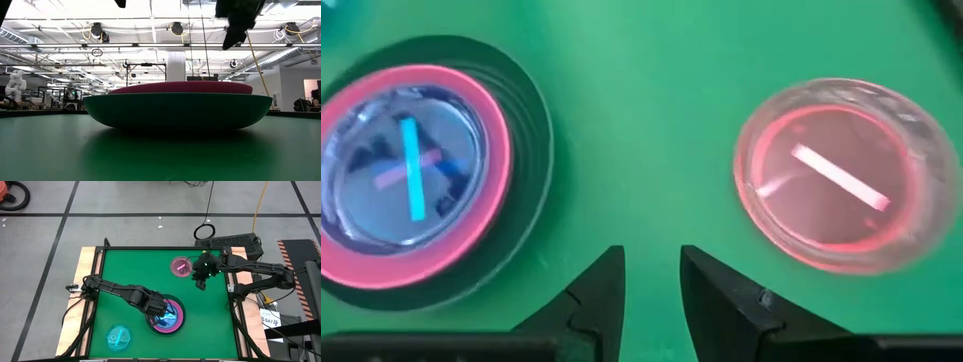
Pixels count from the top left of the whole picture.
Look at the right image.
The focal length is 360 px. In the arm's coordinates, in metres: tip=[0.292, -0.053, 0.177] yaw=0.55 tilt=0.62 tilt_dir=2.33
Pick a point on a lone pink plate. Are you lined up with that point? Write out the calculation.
Lone pink plate: pixel (843, 173)
Going straight down, the gripper lands at: (662, 277)
Error right in the image: about 0.145 m
Error up in the image: about 0.079 m
Image right, in the arm's axes = (cos(yaw), sin(yaw)) = (cos(0.55), sin(0.55)) = (0.853, 0.523)
Image up, in the arm's axes = (-sin(yaw), cos(yaw)) = (-0.523, 0.853)
Move = error right * image right + error up * image up = 0.145 * (0.853, 0.523) + 0.079 * (-0.523, 0.853) = (0.082, 0.143) m
New position = tip + move = (0.292, -0.053) + (0.082, 0.143) = (0.374, 0.090) m
Length of the move = sqrt(0.082^2 + 0.143^2) = 0.165 m
Lined up (within 0.02 m)? 0.165 >= 0.02, so no
